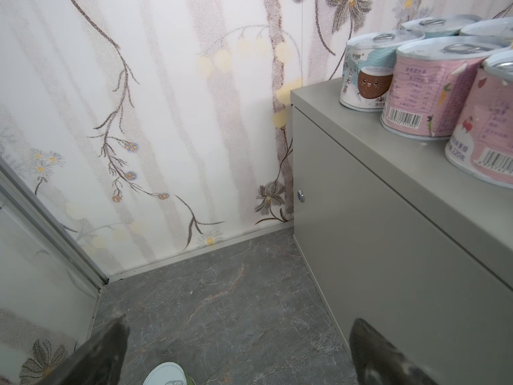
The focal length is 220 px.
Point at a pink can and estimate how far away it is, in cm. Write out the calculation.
Pixel: (498, 147)
Opposite edges: (497, 54), (497, 184)
Apparent size = 184 - 54 = 130 px
Physical size ≈ 8.3 cm
Depth = focal length * physical size / apparent size = 220 * 8.3 / 130 = 14.0 cm
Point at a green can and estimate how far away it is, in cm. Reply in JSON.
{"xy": [168, 383], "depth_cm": 34.9}
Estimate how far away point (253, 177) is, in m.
0.57
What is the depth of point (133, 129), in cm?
44.1
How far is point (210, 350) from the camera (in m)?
0.43
